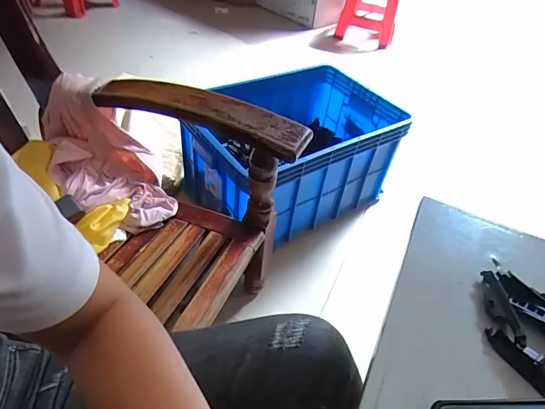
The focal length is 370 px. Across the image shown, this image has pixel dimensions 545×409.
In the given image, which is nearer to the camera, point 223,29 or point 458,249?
point 458,249

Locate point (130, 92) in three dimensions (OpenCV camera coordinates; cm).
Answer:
(-26.9, -21.3, 71.1)

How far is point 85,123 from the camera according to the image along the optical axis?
0.798 meters

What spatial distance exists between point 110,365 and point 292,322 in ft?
0.729

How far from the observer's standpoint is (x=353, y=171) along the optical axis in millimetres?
1099

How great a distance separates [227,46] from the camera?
260.1cm

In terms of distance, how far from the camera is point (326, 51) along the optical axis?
93.45 inches

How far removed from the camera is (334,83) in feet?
4.187

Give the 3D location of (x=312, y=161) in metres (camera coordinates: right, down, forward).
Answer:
(0.100, -0.107, 0.936)

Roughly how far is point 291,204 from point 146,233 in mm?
420

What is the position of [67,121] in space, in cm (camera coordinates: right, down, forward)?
(-44.2, -17.9, 80.8)

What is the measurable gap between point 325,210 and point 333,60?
5.462ft

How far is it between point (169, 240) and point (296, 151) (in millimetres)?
320

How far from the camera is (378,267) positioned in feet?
4.751

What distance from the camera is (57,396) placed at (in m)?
0.372

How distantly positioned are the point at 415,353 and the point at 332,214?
2.875 ft

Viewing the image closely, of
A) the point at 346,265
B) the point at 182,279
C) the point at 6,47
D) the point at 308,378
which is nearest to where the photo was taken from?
the point at 308,378

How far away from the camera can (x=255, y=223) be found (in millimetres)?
777

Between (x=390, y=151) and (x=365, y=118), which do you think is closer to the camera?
(x=390, y=151)

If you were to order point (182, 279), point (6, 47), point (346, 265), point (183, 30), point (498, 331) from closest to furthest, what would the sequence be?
point (498, 331) < point (182, 279) < point (6, 47) < point (346, 265) < point (183, 30)

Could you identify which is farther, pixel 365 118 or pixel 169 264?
pixel 365 118

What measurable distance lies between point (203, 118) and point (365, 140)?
52.0 centimetres

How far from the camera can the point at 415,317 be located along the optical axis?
1.155 feet
